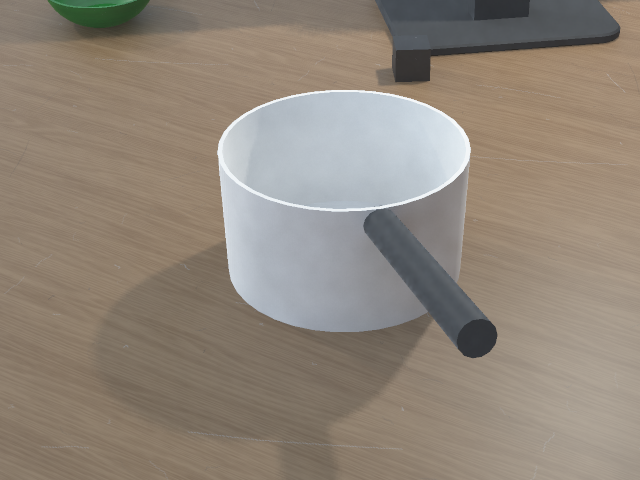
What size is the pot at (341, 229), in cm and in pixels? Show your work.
Real size ~ 16.2 cm
Edge pixels: (226, 241), (464, 217)
Size in pixels = sqrt((464 - 226)**2 + (241 - 217)**2) = 239 px
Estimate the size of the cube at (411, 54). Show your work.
Real size ~ 4.3 cm
Edge pixels: (411, 35), (411, 81)
Size in pixels = 81 - 35 = 46 px
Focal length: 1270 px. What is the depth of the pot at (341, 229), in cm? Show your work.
Distance = focal length * real size / size in pixels = 1270 * 16.2 / 239 = 86.1 cm
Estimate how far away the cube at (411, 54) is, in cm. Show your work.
Distance = focal length * real size / size in pixels = 1270 * 4.3 / 46 = 118.7 cm
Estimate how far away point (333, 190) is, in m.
0.965
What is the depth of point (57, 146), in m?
1.058
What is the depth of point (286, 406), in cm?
77.4
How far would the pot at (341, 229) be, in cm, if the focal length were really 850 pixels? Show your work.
Distance = focal length * real size / size in pixels = 850 * 16.2 / 239 = 57.6 cm
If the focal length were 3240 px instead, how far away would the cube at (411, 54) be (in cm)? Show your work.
Distance = focal length * real size / size in pixels = 3240 * 4.3 / 46 = 302.9 cm
